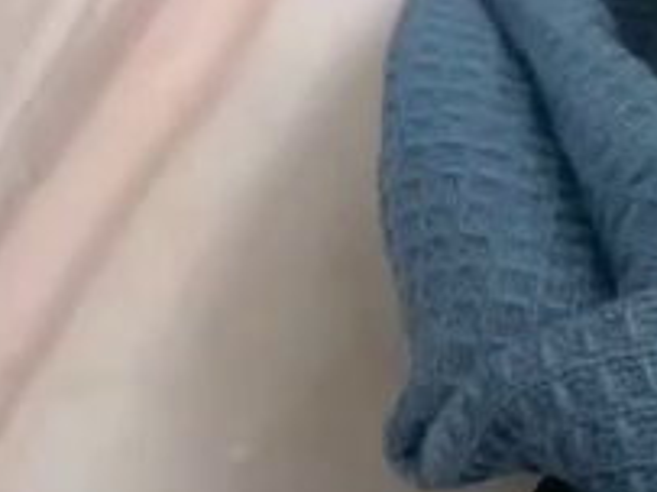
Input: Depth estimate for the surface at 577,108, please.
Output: Somewhere near 106 millimetres.
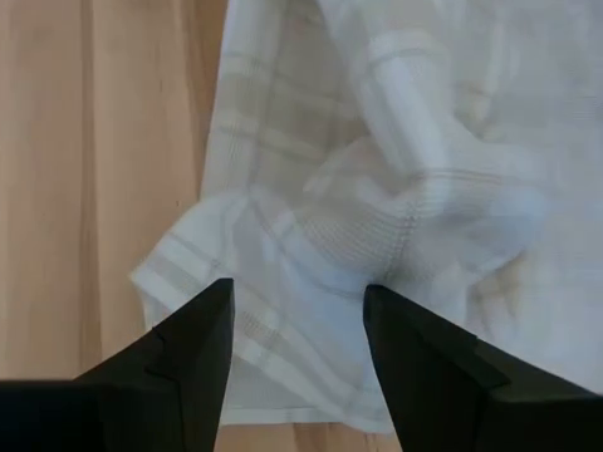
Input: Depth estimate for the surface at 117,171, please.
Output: Somewhere near 201 millimetres.
